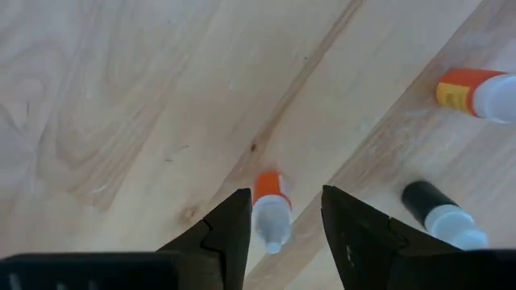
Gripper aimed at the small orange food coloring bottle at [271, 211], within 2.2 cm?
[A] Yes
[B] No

A

